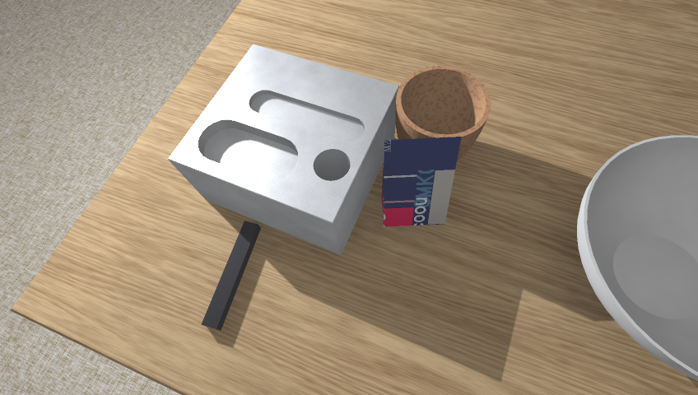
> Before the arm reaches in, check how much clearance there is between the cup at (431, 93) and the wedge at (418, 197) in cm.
0.9 cm
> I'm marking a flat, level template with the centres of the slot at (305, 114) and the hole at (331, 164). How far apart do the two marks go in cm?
5.0 cm
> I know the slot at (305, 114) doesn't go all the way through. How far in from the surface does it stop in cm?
0.5 cm
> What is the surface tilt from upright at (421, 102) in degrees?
9°
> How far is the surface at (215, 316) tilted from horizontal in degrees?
1°
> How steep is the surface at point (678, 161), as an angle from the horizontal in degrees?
60°
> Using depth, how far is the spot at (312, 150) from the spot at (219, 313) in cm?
14.3 cm
